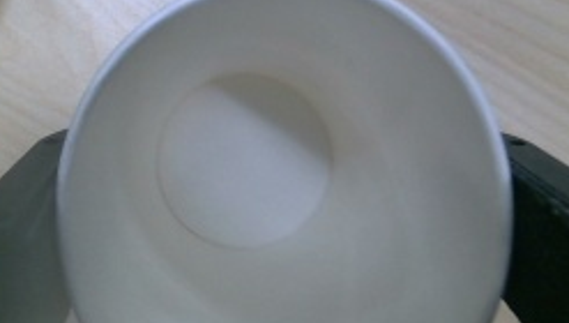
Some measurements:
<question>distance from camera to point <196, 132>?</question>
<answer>Roughly 14.7 cm.</answer>
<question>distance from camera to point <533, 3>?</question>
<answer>Roughly 16.6 cm.</answer>
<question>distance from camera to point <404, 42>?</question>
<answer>Roughly 8.1 cm.</answer>
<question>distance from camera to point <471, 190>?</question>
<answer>Roughly 8.5 cm.</answer>
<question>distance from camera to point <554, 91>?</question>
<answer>Roughly 16.6 cm.</answer>
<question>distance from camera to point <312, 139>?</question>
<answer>Roughly 14.7 cm.</answer>
